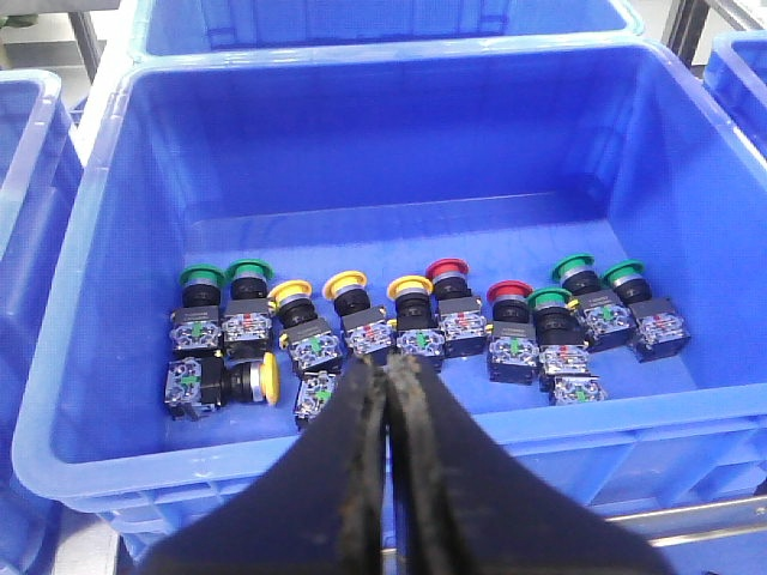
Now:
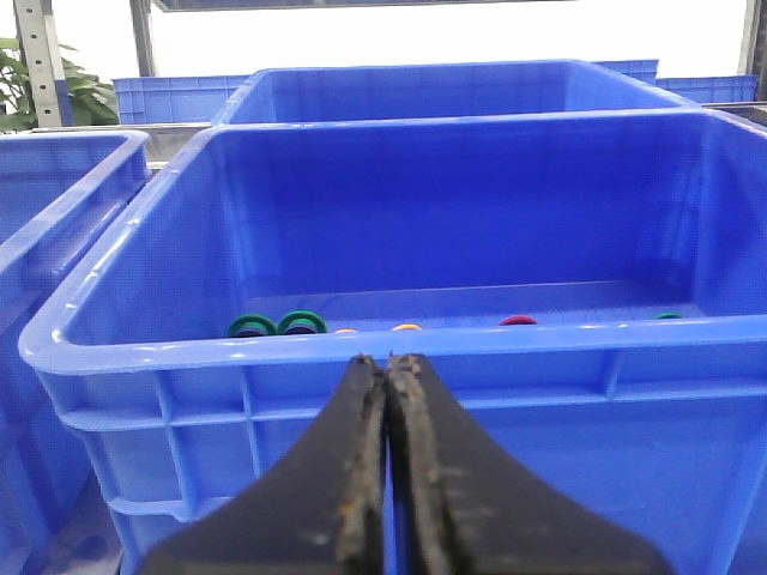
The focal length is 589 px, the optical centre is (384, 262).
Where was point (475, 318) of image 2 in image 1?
[410, 241]
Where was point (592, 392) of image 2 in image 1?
hidden
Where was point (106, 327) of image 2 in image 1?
[78, 396]
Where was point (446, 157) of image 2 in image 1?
[384, 92]
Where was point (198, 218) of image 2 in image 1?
[133, 193]
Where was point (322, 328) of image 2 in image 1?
[269, 272]
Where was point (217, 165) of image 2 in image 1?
[142, 113]
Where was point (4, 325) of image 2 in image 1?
out of view
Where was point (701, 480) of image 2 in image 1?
[569, 476]
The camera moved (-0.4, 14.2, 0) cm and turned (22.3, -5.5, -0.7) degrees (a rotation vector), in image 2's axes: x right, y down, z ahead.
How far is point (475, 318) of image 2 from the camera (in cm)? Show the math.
Same point in image 1: (410, 241)
Lens distortion: small
Corrected for the turn = (410, 241) rotated by (-22.3, 5.5, 0.7) degrees = (470, 481)
Parallax in y = 481 − 318 = 163 px
Pixels from centre = 481 − 262 = 219 px
Depth = (focal length × move down − pixels from centre × move ahead) / parallax = (589 × 14.2 − 219 × 0) / 163 = (8363.8 − 0) / 163 = 8363.8 / 163 = 51.3 cm
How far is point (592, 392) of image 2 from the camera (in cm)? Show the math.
Same point in image 1: hidden, so can't triangulate
Estimated depth ≈ 22.1 cm
